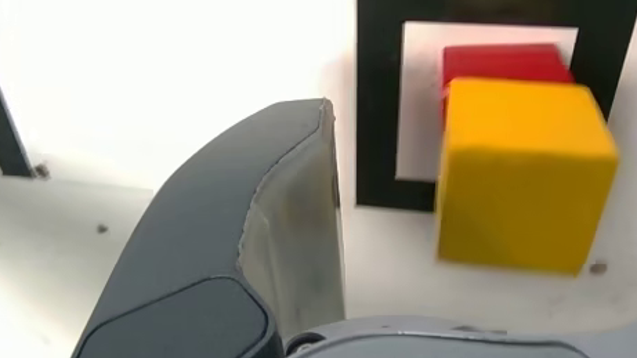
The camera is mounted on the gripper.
How wide do my fingers need to spread to hold the yellow cube at [523, 173]?

4.2 centimeters

Between the red cube at [506, 62] and the yellow cube at [523, 173], which is nearer the lens?

the yellow cube

